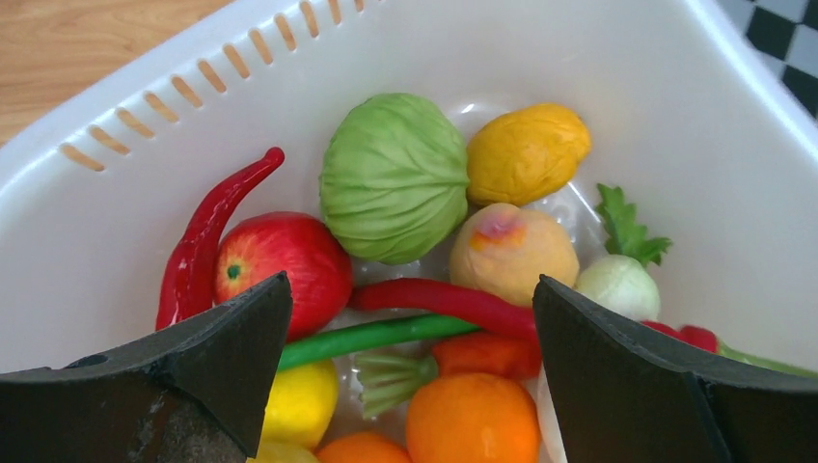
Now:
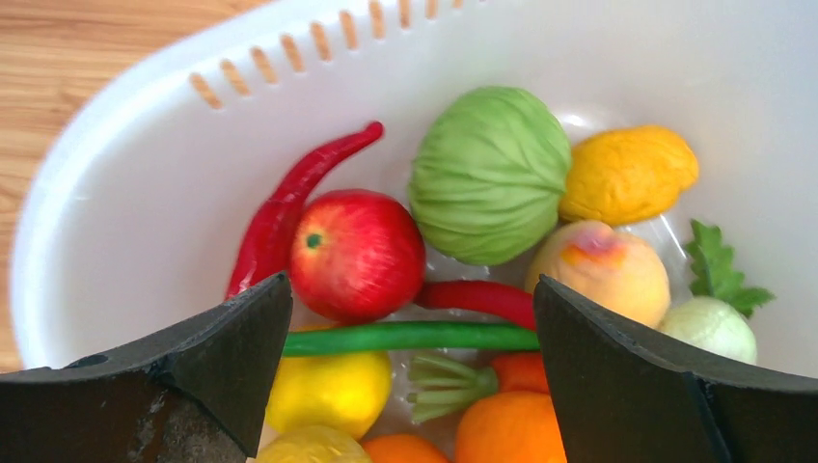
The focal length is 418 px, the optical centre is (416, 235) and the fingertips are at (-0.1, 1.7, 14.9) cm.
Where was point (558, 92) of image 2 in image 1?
[445, 87]
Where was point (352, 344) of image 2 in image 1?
[291, 360]
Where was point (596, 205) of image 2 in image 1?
[502, 188]
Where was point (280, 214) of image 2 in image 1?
[193, 254]
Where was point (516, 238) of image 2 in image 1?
[424, 234]
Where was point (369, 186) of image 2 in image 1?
[286, 207]
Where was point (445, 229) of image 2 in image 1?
[356, 238]
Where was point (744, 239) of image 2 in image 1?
[644, 193]
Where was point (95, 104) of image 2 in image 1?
out of view
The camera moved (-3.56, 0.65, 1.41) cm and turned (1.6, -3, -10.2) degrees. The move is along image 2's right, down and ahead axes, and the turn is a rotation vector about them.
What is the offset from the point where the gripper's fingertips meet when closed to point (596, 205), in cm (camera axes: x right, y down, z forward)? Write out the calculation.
Match in image 1: (502, 188)
Lens distortion: small
With the camera's turn undone = (502, 188) rotated by (-1.6, 3, 10.2) degrees = (531, 217)
Shift in x = 531 - 596 = -65 px
Pixels from centre = 531 - 416 = 115 px
Depth = (focal length * move right - pixels from centre * move ahead) / shift = (418 * (-3.56) - 115 * 1.41) / (-65) = (-1488.08 - 162.15) / (-65) = -1650.23 / (-65) = 25.4 cm
Right of the camera = (x - centre x) * depth / focal length = (596 - 416) * 25.4 / 418 = 10.9 cm
Down from the camera = (y - centre y) * depth / focal length = (205 - 235) * 25.4 / 418 = -1.8 cm
Offset = (right, down, depth) - fingertips = (10.9, -1.8, 25.4) - (-0.1, 1.7, 14.9) = (11.0, -3.5, 10.5) cm
Between the fingers? no
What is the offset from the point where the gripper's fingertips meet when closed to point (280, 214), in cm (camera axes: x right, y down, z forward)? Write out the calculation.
Match in image 1: (193, 254)
Lens distortion: small
With the camera's turn undone = (193, 254) rotated by (-1.6, 3, 10.2) degrees = (219, 228)
Shift in x = 219 - 280 = -61 px
Pixels from centre = 219 - 416 = -197 px
Depth = (focal length * move right - pixels from centre * move ahead) / shift = (418 * (-3.56) - (-197) * 1.41) / (-61) = (-1488.08 - (-277.77)) / (-61) = -1210.31 / (-61) = 19.8 cm
Right of the camera = (x - centre x) * depth / focal length = (280 - 416) * 19.8 / 418 = -6.4 cm
Down from the camera = (y - centre y) * depth / focal length = (214 - 235) * 19.8 / 418 = -1.0 cm
Offset = (right, down, depth) - fingertips = (-6.4, -1.0, 19.8) - (-0.1, 1.7, 14.9) = (-6.3, -2.7, 4.9) cm
Between the fingers? no
